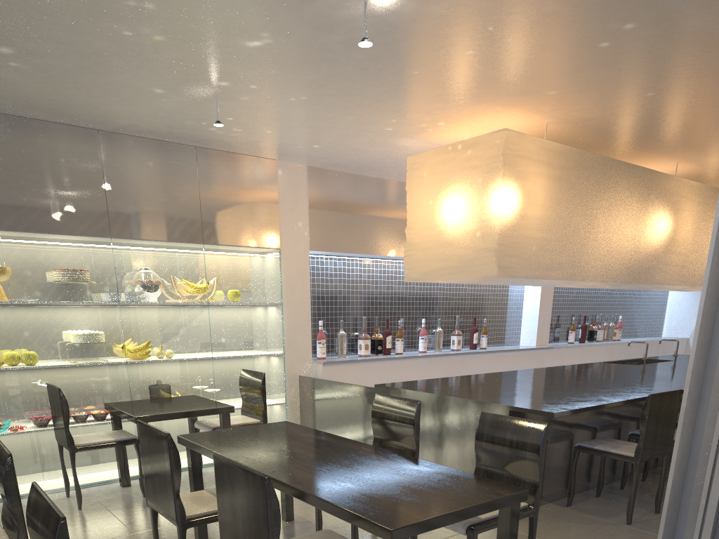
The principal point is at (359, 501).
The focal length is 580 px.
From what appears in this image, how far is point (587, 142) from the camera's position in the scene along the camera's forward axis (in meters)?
2.10

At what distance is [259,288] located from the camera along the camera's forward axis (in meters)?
2.45

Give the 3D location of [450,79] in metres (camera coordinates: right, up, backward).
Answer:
(0.24, 1.11, -1.52)

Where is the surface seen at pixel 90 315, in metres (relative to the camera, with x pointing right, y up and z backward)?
(-0.97, 0.67, -2.08)

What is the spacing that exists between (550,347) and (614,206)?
5.01 feet

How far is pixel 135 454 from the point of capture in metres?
2.30

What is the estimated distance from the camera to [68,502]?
205cm

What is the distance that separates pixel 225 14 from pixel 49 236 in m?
1.09

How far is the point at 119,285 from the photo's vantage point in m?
2.11

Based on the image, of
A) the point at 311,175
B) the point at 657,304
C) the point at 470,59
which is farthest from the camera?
the point at 657,304

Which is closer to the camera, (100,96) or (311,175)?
(100,96)

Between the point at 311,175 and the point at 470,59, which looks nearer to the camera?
the point at 470,59

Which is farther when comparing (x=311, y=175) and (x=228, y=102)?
(x=311, y=175)

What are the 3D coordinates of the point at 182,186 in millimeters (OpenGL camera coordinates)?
(-660, 1179, -2159)

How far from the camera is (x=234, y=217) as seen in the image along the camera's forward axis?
2307 mm

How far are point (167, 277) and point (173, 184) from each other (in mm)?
328

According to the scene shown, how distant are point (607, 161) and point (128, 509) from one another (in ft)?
6.83

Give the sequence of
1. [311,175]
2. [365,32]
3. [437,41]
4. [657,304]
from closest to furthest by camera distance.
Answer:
1. [365,32]
2. [437,41]
3. [311,175]
4. [657,304]

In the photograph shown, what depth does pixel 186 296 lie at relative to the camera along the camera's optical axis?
2269 mm

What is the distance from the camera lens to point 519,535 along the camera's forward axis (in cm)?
175

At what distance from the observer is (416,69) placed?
1459 mm

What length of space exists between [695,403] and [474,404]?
26.9 inches

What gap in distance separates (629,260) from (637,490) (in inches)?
36.4
